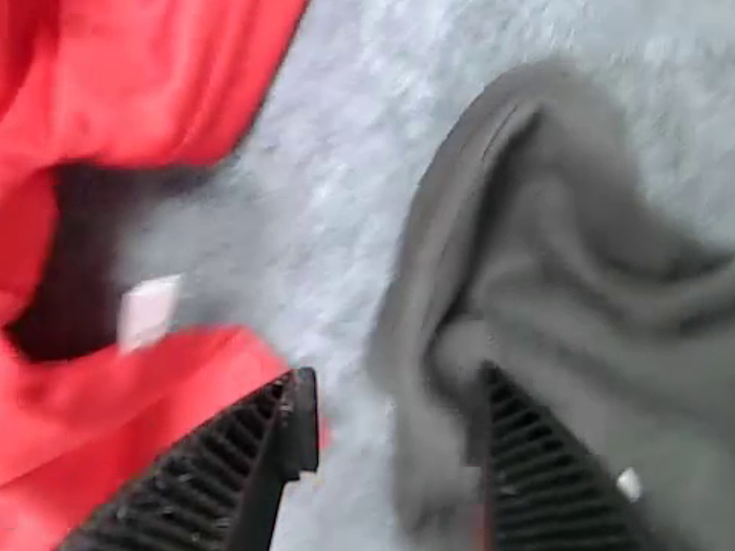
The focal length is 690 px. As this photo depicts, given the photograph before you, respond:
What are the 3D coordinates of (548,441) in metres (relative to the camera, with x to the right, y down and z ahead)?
(0.027, 0.025, 0.105)

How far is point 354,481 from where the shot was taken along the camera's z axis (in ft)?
0.645

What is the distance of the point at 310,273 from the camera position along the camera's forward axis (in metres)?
0.188

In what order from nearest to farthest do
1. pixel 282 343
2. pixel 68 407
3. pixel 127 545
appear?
pixel 127 545
pixel 68 407
pixel 282 343

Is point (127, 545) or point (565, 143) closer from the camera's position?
point (127, 545)

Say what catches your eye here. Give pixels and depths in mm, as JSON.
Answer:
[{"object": "red cloth shirt", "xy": [101, 39], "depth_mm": 163}]

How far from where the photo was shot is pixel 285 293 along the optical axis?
189 millimetres

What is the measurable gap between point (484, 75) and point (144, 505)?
0.133 meters

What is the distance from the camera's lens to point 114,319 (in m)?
0.189

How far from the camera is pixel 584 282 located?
0.605 ft

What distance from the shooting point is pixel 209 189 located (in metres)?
0.182

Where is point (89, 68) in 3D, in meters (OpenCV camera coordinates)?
(-0.065, -0.048, 0.161)

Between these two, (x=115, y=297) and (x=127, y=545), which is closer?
(x=127, y=545)

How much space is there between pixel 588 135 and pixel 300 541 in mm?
137

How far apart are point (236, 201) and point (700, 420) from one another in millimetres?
138

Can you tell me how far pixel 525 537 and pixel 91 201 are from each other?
14.3cm

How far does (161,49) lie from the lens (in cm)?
15.9

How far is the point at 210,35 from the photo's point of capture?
0.532 ft
